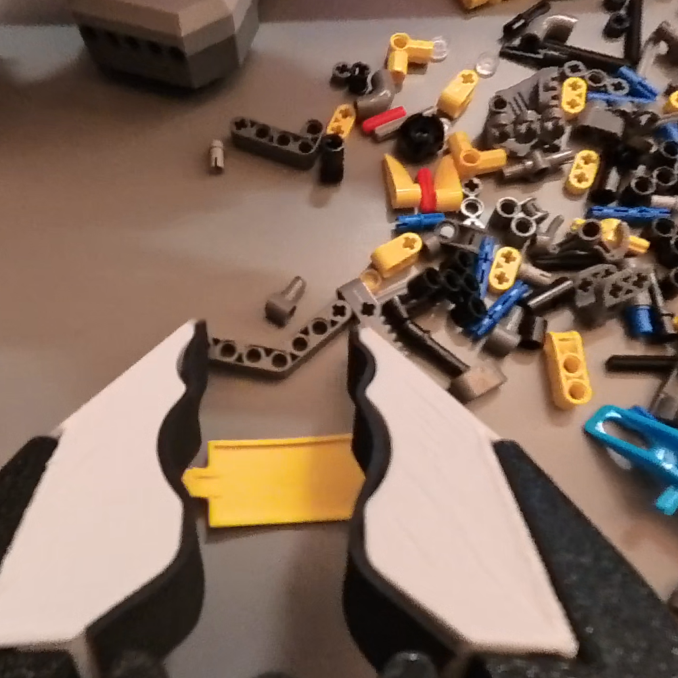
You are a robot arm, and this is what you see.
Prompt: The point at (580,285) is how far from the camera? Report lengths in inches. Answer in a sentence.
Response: Measured from the camera, the point at (580,285) is 7.0 inches away.

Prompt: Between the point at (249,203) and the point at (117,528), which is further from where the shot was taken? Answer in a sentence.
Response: For the point at (117,528) versus the point at (249,203), the deeper object is the point at (249,203).

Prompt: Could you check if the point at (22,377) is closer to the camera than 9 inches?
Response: yes

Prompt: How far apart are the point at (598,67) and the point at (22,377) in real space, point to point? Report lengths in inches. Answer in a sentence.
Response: The point at (22,377) lies at a distance from the point at (598,67) of about 9.0 inches.

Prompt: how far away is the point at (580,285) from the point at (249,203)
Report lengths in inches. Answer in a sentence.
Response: The distance from the point at (249,203) to the point at (580,285) is 4.4 inches.

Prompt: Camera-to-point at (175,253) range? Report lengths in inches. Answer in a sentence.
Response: The range from the camera to the point at (175,253) is 7.0 inches.

